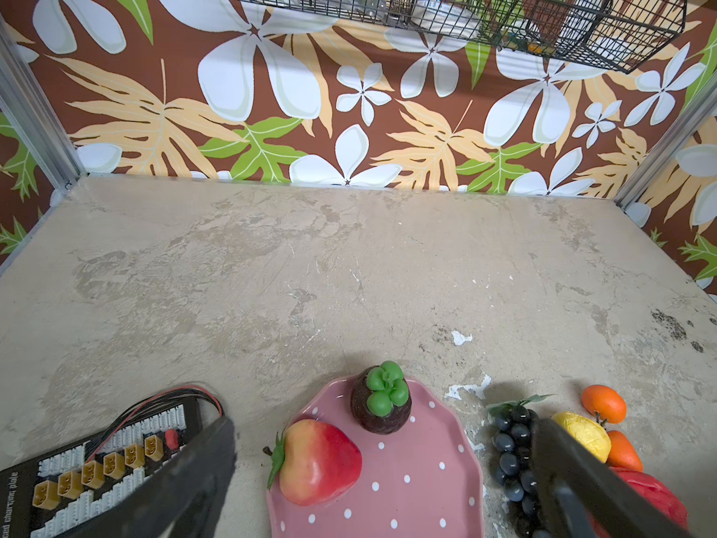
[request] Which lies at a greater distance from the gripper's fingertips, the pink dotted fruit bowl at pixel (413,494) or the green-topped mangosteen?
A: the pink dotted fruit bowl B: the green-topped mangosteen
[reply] A
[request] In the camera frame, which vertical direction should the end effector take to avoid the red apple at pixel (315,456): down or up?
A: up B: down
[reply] A
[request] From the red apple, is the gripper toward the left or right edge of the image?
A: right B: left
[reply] A
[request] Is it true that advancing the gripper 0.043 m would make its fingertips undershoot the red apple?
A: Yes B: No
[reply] A
